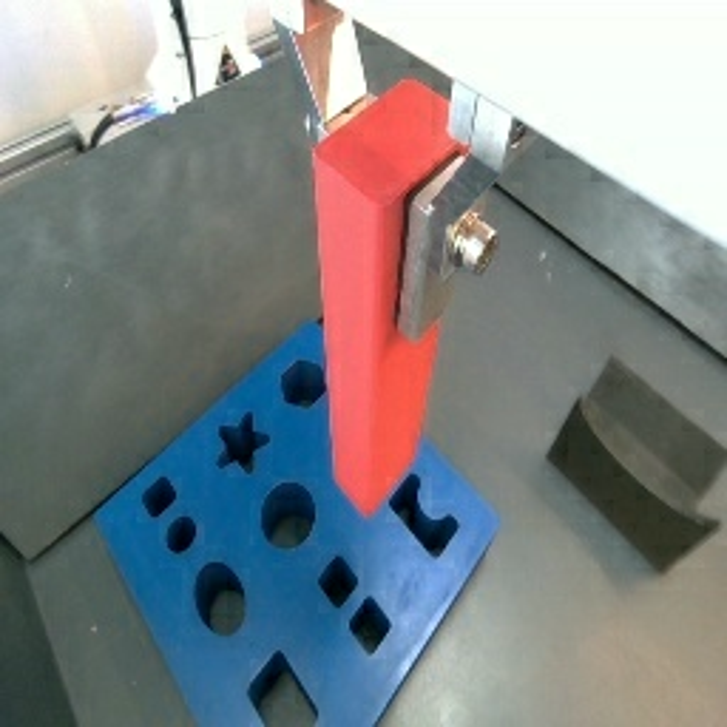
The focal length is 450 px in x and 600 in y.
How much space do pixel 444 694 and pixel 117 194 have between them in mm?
417

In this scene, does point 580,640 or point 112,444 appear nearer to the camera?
point 580,640

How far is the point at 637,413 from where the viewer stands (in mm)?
434

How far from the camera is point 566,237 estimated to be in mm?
591

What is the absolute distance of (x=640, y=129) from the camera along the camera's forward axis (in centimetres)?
6.4

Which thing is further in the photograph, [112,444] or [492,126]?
[112,444]

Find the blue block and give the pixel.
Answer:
(293,540)

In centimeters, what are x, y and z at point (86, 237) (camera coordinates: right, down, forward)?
(-23.3, -8.5, 38.3)

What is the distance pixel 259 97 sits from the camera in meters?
0.462

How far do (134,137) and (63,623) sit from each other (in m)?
0.316

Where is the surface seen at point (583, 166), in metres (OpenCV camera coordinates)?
(0.295, -0.194, 0.569)

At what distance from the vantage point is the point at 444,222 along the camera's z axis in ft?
0.360

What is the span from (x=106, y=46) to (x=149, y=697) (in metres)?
0.722

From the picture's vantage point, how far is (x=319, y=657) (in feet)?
0.990

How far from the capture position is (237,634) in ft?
1.008

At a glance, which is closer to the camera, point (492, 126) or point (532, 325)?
point (492, 126)

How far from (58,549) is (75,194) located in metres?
0.230

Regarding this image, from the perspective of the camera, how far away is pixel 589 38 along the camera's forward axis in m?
0.064
